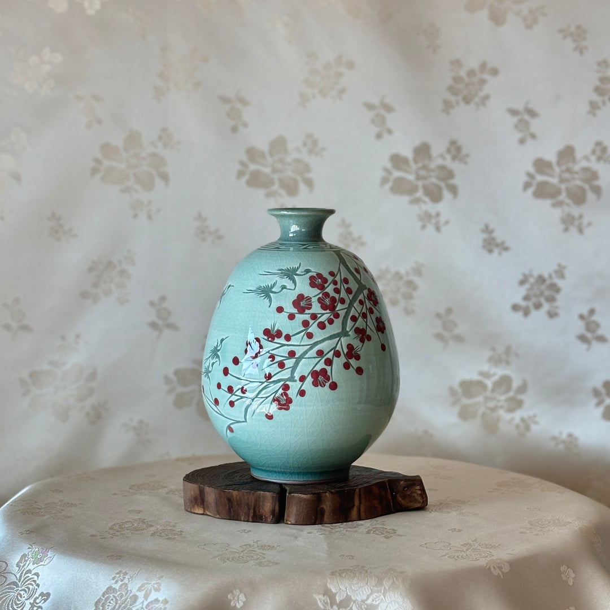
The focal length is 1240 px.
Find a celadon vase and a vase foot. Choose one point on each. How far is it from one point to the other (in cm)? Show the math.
Celadon vase: at (299, 357), depth ≈ 106.1 cm
Vase foot: at (300, 475), depth ≈ 110.3 cm
Gap in the image plane ≈ 10.8 cm
Depth gap = 110.3 - 106.1 = 4.2 cm
Total distance = sqrt(gap in the image plane^2 + depth gap^2) = sqrt(10.8^2 + 4.2^2) = 11.6 cm
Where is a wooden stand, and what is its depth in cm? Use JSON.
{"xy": [299, 500], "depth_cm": 107.1}
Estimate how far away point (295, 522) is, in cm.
107.1
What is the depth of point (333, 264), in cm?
109.4
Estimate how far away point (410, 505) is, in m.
1.11
